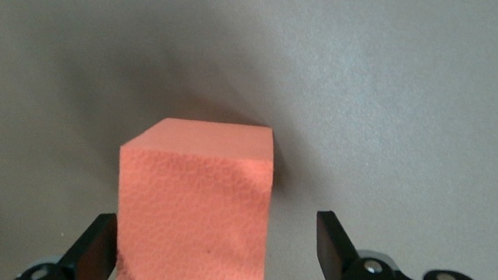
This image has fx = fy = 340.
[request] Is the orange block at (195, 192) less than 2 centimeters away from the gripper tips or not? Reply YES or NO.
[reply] NO
